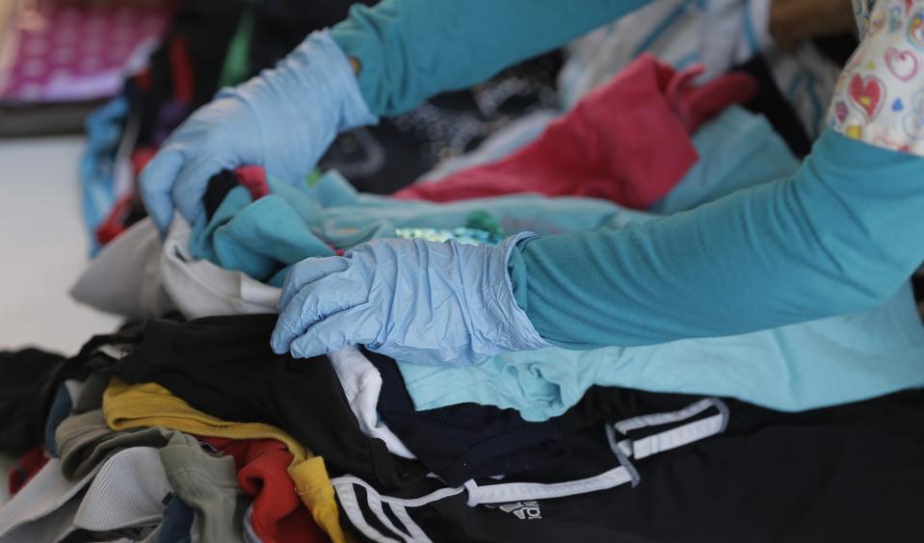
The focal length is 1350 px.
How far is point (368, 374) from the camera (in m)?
0.961
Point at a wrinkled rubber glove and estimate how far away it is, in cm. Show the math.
Location: (407, 302)
Edge pixels: (279, 304), (514, 300)
Span in the image = √((514 - 279)² + (304 - 300)²) = 235 px
Actual span ≈ 16.3 cm
Distance from the camera = focal length × actual span / span in the image = 1350 × 16.3 / 235 = 93.6 cm
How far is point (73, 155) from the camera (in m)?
1.740
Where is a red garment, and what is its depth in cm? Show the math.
Location: (608, 141)
Edge pixels: (397, 195), (755, 86)
Span in the image = √((755 - 397)² + (195 - 86)²) = 374 px
Actual span ≈ 35.7 cm
Distance from the camera = focal length × actual span / span in the image = 1350 × 35.7 / 374 = 128.9 cm
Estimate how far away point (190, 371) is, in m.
1.003
